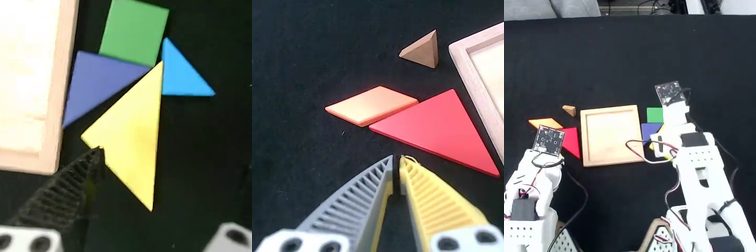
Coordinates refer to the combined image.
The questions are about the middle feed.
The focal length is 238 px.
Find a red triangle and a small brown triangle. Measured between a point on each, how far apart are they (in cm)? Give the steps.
Red triangle: at (439, 128), depth ≈ 16.3 cm
Small brown triangle: at (421, 50), depth ≈ 17.5 cm
Gap across the image ≈ 5.9 cm
Depth gap = 17.5 − 16.3 = 1.2 cm
Distance = √(gap across the image² + depth gap²) = √(5.9² + 1.2²) = 6.0 cm
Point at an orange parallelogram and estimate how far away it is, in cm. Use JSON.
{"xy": [371, 104], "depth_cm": 18.2}
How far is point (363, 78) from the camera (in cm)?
20.2
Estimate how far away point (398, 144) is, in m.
0.173
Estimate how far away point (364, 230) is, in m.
0.080
